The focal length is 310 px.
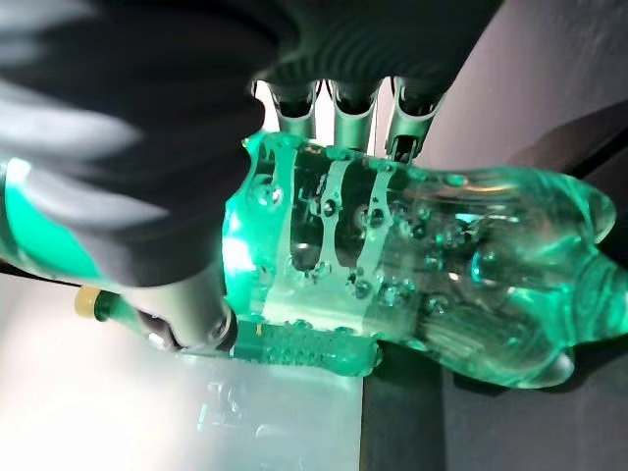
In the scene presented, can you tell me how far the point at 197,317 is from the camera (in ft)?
0.287

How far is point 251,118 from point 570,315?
115mm

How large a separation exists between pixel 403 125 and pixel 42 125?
0.119 m

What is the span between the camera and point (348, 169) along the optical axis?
0.109 m

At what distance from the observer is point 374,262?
11.0 cm

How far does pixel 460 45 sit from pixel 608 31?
0.441ft

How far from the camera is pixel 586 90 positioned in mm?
143

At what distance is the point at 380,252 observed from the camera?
0.109 metres

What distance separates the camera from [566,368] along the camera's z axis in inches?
4.15

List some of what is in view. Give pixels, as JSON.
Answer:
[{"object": "green bottle", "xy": [442, 255]}]

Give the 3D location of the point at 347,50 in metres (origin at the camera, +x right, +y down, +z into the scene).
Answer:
(0.011, -0.044, 0.068)

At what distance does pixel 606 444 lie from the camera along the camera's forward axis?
10.8 centimetres

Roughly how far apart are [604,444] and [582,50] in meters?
0.174

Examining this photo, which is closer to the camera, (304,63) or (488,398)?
(304,63)

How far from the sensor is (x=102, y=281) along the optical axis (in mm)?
126

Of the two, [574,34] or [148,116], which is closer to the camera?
[148,116]

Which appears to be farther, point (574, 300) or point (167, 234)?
point (574, 300)

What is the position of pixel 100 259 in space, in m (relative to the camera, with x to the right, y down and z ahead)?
(-0.042, 0.002, 0.065)
